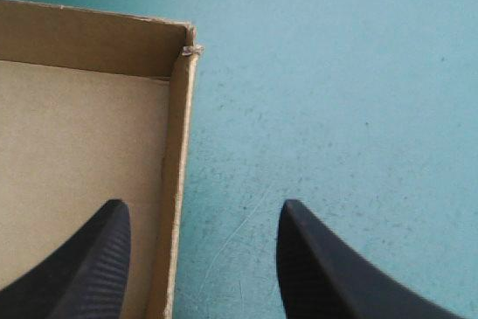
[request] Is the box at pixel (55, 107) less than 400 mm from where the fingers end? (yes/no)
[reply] Yes
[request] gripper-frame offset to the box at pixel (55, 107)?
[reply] Left by 105 mm / down by 31 mm / forward by 193 mm
